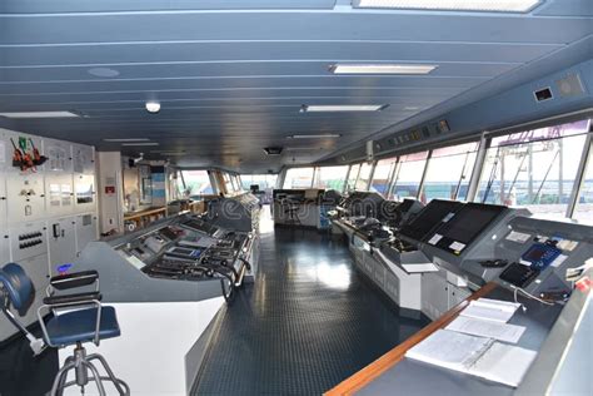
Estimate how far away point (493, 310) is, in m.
2.01
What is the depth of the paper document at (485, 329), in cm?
173.2
